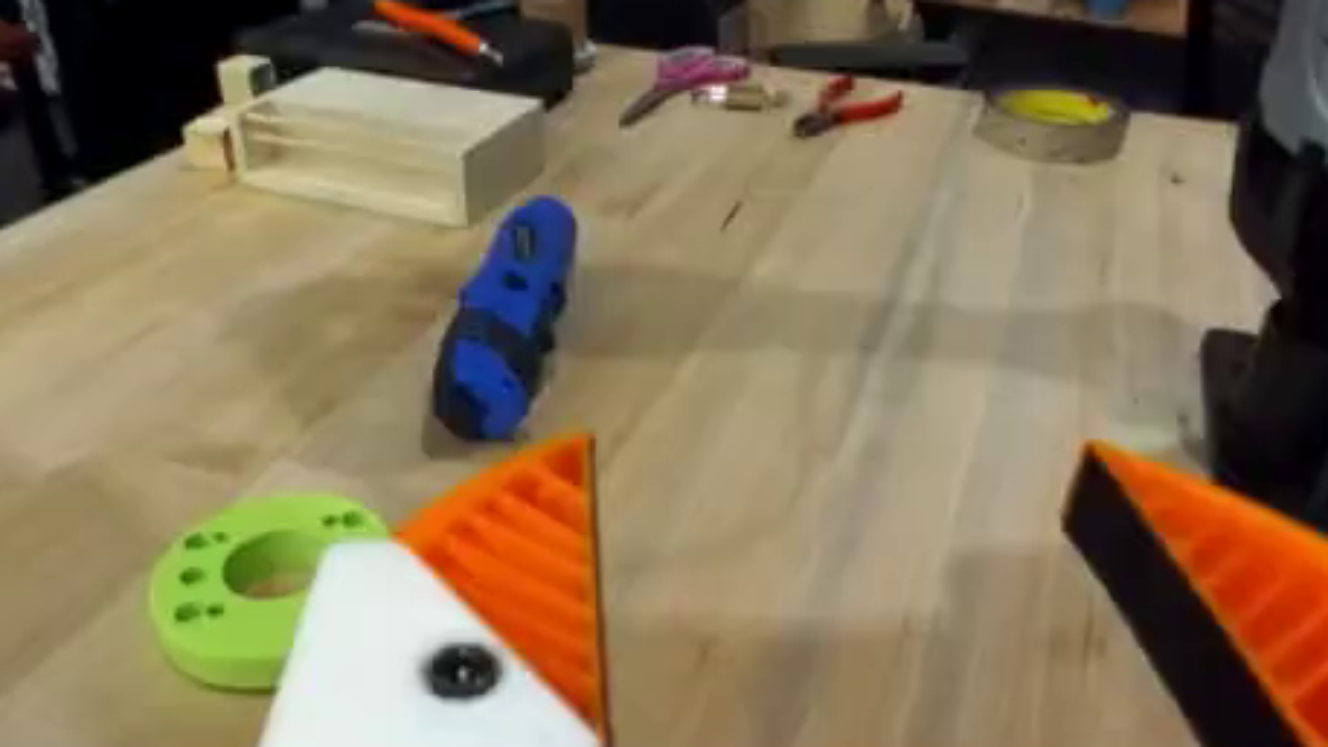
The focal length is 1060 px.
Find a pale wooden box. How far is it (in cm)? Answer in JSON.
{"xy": [353, 138], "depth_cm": 70.7}
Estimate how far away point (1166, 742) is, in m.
0.35
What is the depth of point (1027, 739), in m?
0.35
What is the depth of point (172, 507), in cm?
44.4
